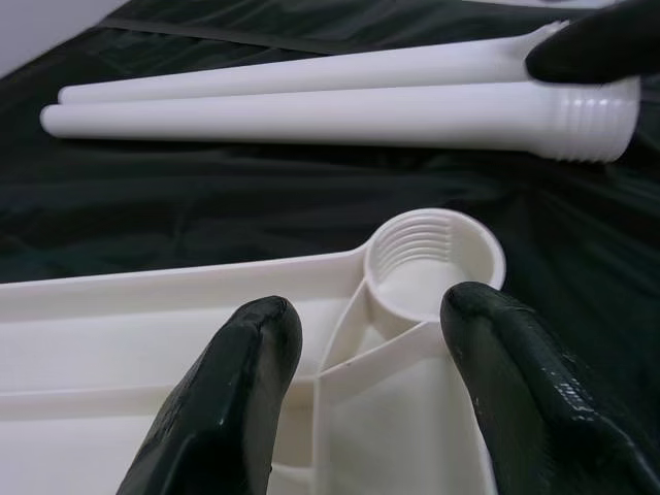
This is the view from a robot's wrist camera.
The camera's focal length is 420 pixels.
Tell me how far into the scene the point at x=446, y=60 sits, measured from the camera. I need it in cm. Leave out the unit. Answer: 24.6
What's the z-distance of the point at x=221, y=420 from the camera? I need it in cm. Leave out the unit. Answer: 6.0
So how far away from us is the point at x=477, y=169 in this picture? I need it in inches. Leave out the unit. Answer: 9.1
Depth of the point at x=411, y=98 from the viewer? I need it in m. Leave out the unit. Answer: 0.240
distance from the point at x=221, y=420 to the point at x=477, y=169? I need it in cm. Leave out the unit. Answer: 20.8
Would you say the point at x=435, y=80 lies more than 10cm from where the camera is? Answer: Yes.
